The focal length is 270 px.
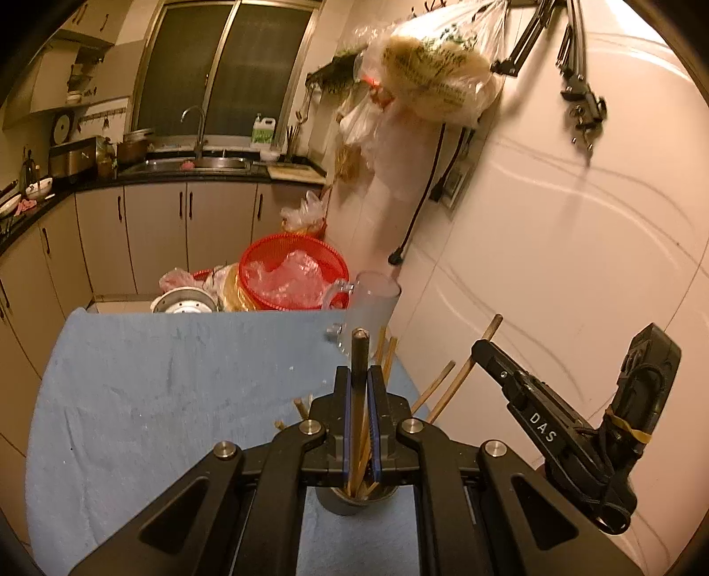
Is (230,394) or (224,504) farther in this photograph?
(230,394)

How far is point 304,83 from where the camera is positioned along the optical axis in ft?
4.219

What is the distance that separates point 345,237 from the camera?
104.4 cm

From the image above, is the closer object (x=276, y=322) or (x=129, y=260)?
(x=276, y=322)

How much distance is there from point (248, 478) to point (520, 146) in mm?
535

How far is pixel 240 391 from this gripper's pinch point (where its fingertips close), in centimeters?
31.0

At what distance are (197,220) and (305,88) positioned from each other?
107.7cm

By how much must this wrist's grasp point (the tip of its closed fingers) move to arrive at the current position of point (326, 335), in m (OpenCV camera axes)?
(-0.051, 0.028, 0.396)

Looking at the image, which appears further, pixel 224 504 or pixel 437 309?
pixel 437 309

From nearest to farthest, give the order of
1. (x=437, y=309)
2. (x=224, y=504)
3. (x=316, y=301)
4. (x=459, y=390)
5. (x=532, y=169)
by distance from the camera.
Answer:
(x=224, y=504)
(x=532, y=169)
(x=459, y=390)
(x=437, y=309)
(x=316, y=301)

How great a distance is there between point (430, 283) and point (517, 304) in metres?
0.235

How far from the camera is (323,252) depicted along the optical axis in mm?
891

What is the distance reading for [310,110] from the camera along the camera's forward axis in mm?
1386

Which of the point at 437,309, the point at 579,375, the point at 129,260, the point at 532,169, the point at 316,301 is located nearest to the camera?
the point at 579,375

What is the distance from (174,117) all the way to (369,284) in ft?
6.100

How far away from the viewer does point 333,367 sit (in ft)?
1.521

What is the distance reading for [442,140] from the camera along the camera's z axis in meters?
0.506

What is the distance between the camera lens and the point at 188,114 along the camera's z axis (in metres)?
1.211

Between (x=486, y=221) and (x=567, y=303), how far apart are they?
215 mm

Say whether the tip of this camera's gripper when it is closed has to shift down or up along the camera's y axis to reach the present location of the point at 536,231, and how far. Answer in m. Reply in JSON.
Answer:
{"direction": "up", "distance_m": 0.149}

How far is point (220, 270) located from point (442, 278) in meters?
0.675

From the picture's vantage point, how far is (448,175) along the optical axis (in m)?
0.507

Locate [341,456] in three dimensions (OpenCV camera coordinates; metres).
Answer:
(-0.003, 0.045, 0.071)

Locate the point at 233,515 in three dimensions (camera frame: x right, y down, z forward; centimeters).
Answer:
(-3.2, 5.7, 5.0)

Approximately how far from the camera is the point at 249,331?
47.5cm

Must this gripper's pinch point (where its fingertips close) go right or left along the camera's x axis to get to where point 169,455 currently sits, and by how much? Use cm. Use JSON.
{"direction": "left", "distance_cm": 23.8}

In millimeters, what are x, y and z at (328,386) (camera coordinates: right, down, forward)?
(-41, 136, 429)
